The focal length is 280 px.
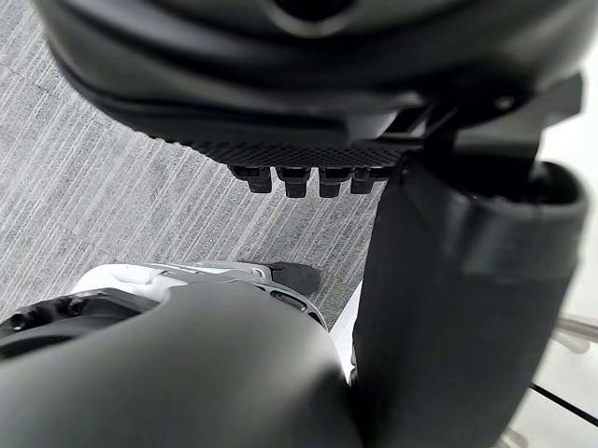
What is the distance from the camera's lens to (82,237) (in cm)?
61.6

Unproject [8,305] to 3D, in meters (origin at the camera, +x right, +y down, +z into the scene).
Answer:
(-0.694, 0.156, 0.620)

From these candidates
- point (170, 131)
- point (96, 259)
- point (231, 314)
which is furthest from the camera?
point (96, 259)

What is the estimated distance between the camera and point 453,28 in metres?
0.037

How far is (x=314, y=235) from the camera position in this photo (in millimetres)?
633

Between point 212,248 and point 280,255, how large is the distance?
15.4 centimetres

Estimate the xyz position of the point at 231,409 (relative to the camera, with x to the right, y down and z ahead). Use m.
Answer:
(-0.016, 0.034, 0.054)

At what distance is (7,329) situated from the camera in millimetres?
111

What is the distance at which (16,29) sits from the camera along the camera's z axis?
61.7 cm

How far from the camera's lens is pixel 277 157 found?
0.076 m

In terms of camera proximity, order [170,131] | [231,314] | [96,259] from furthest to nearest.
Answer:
[96,259], [231,314], [170,131]

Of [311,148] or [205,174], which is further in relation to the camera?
[205,174]

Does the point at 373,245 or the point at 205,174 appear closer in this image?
the point at 373,245

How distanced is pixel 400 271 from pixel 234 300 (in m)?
0.053

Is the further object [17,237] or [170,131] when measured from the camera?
[17,237]

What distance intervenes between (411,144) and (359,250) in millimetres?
586

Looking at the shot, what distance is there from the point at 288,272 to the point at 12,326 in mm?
524

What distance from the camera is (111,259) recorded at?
2.025 ft

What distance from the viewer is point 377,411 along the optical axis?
0.063m

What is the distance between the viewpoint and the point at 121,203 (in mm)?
618

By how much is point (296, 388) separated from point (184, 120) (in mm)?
63

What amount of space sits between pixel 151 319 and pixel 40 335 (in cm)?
4.7

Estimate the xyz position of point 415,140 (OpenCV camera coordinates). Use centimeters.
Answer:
(2.2, -2.1, 5.8)
